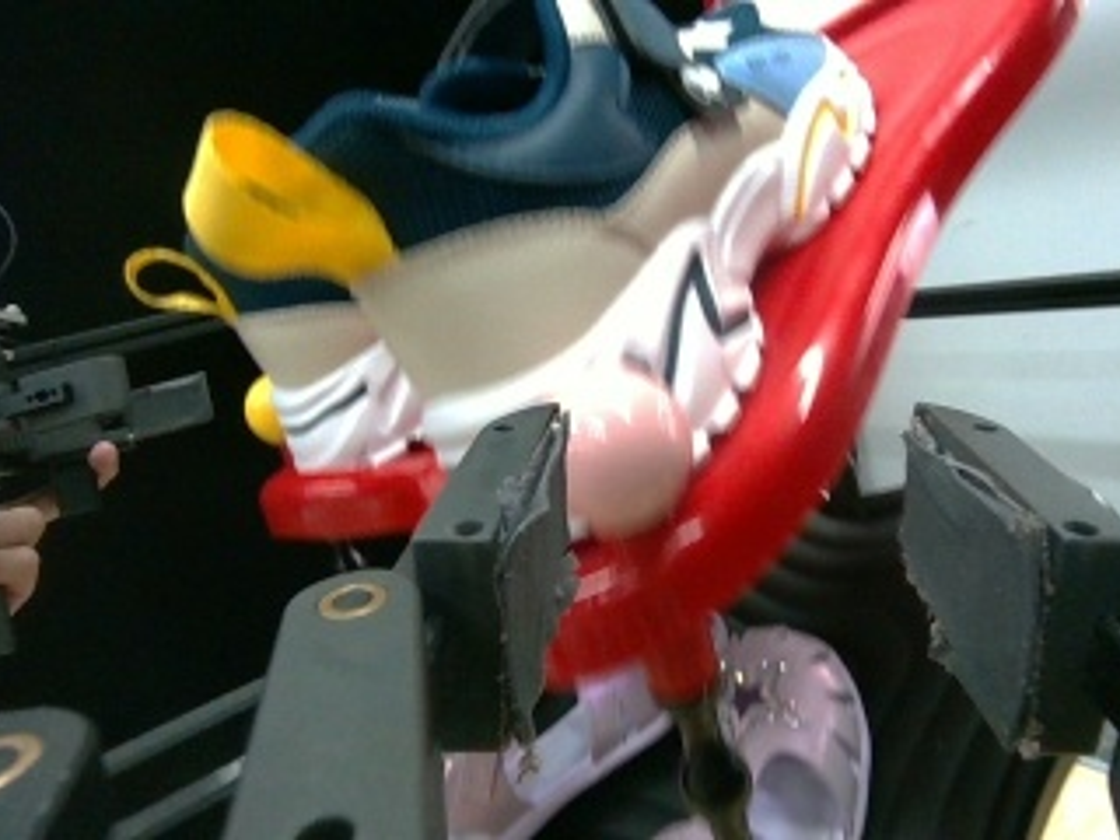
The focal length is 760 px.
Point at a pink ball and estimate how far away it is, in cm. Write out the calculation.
Location: (628, 460)
Endpoints: (626, 372), (632, 533)
Size in the image = √((632 − 626)² + (533 − 372)²) = 161 px
True size ≈ 3.1 cm
Depth = focal length × true size / size in the image = 760 × 3.1 / 161 = 14.6 cm
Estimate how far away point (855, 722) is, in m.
0.299
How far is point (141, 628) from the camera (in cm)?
102.9
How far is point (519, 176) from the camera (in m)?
0.168
